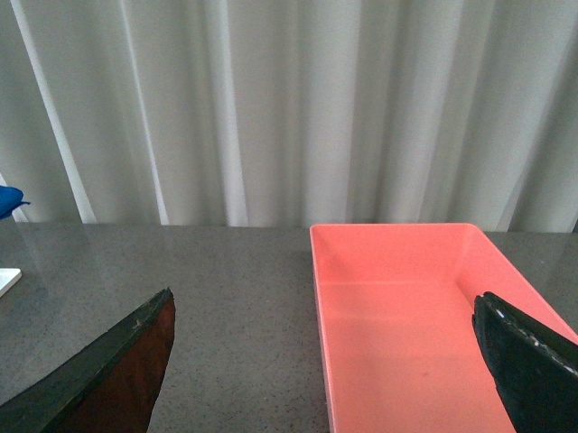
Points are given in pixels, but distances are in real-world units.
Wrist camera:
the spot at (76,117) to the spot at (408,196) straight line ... 0.618 m
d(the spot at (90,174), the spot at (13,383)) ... 0.400 m
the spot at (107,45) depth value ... 0.593 m
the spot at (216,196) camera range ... 0.743 m
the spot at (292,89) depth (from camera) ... 0.620 m
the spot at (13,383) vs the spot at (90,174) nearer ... the spot at (13,383)
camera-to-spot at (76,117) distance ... 0.630 m
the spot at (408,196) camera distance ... 0.677 m
